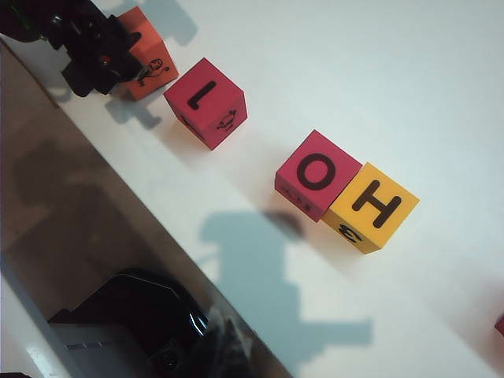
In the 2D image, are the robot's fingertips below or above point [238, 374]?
above
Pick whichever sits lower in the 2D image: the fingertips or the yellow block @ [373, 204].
the fingertips
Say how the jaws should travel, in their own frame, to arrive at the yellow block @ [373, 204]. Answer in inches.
right by 3.8 in, down by 2.9 in, forward by 6.7 in
